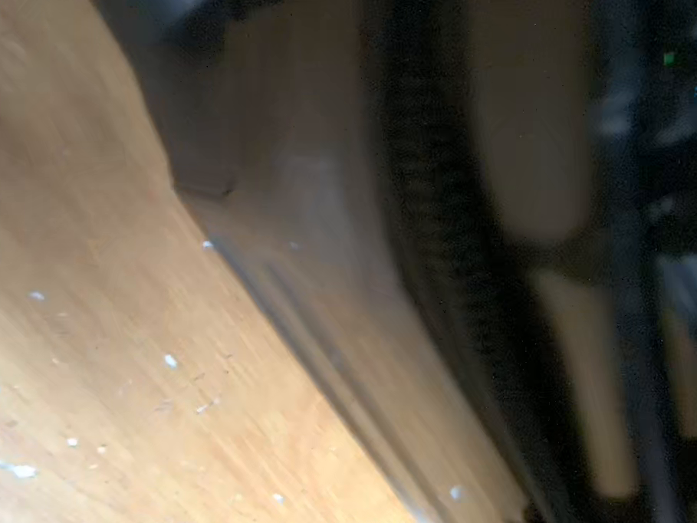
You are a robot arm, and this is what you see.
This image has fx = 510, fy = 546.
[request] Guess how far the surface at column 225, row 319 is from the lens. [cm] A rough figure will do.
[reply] around 17 centimeters
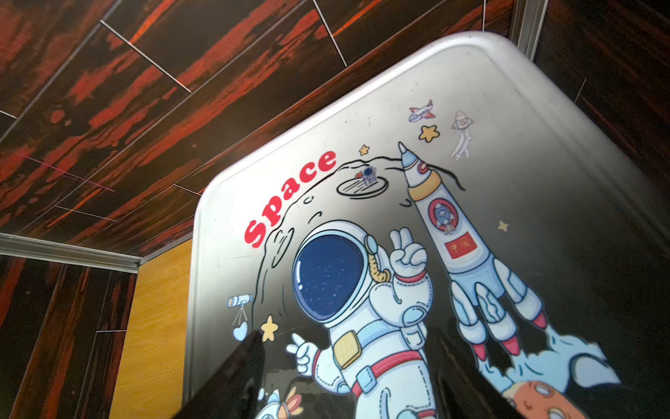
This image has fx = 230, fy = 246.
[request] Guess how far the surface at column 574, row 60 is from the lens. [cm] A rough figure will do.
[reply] around 33 centimeters
